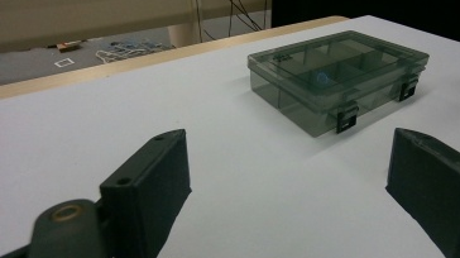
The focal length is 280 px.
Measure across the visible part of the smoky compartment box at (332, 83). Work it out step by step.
Actual size ~ 21.1 cm
Edges: (266, 100), (427, 61)
Apparent size = sqrt((427 - 266)**2 + (100 - 61)**2) = 166 px
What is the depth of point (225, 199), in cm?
22.5
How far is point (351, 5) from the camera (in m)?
1.27
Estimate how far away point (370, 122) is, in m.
0.32
